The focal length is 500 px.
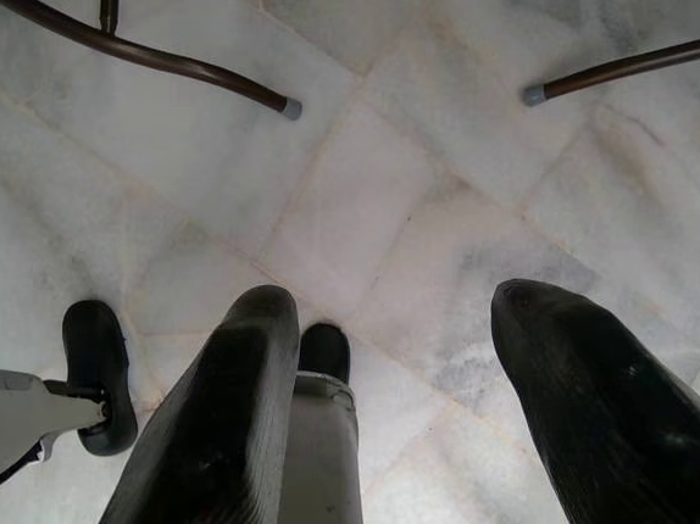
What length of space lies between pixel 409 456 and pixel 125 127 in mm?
582

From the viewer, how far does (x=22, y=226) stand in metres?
0.658

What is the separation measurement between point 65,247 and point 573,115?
0.713 meters

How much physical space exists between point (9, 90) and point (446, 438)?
753mm

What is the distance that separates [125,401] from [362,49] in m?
0.558

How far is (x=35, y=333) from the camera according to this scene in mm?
650

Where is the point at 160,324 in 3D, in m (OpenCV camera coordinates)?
(-0.251, 0.084, 0.653)

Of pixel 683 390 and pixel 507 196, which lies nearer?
pixel 683 390

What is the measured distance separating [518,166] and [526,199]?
0.046 meters

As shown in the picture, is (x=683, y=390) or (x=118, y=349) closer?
(x=683, y=390)

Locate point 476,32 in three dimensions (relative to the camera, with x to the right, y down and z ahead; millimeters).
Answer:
(175, -317, 686)

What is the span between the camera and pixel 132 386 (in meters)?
0.648

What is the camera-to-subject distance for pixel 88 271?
0.656 metres

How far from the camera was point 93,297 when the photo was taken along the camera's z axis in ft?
2.145

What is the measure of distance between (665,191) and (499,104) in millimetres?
257

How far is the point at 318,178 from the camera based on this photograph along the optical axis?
667 millimetres

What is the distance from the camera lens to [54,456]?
2.097 feet

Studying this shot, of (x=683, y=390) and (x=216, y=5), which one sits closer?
(x=683, y=390)

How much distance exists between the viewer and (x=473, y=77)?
68.1cm

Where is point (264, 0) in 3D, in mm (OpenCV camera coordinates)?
(-119, -362, 687)

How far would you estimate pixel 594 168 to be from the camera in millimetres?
677
